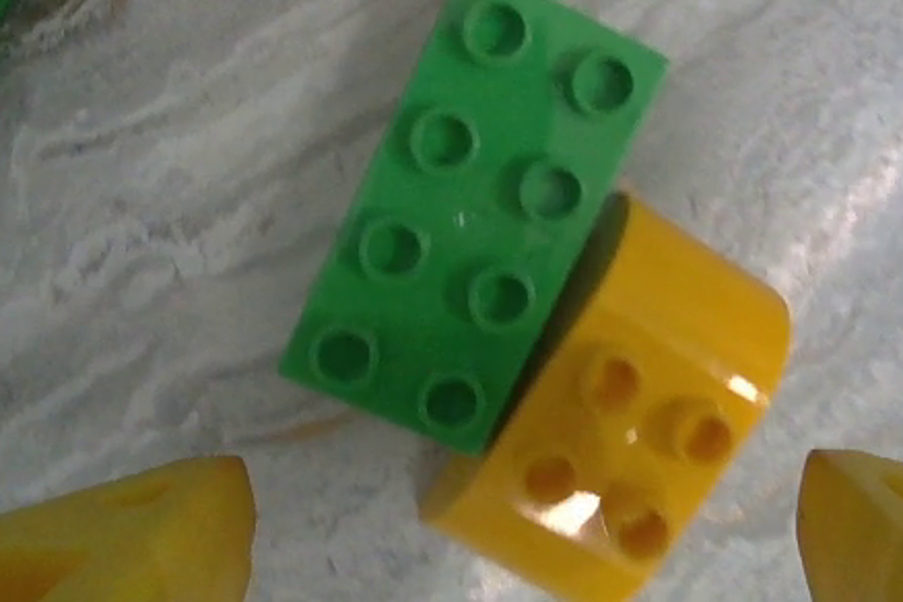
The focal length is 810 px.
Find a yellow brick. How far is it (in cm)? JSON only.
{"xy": [654, 384], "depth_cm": 11.7}
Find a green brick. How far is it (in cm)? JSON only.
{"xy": [526, 99], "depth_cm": 11.0}
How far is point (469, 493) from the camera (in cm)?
11.7
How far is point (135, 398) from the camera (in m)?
0.130
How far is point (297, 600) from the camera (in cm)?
13.6
